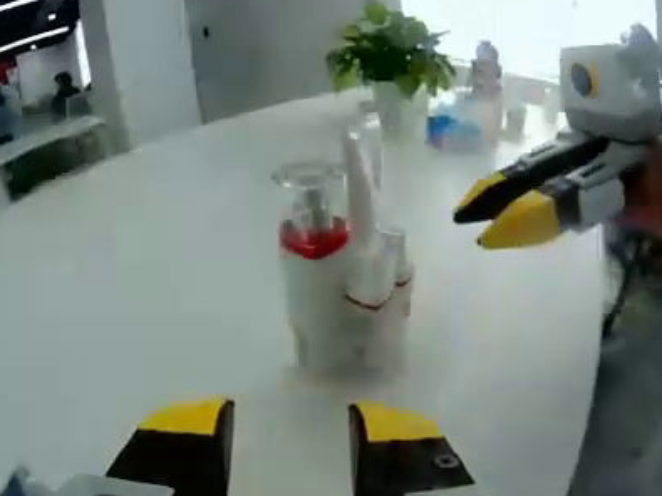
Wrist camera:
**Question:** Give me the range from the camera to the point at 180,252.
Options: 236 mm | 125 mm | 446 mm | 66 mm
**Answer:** 446 mm

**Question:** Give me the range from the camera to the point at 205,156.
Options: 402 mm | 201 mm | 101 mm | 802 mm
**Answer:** 802 mm

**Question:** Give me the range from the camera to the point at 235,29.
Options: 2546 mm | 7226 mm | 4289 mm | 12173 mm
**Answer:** 2546 mm

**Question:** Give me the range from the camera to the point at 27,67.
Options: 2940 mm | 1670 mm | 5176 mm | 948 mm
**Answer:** 2940 mm

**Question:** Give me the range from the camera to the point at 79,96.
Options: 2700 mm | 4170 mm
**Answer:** 2700 mm

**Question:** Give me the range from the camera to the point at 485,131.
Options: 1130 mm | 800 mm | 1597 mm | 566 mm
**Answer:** 800 mm

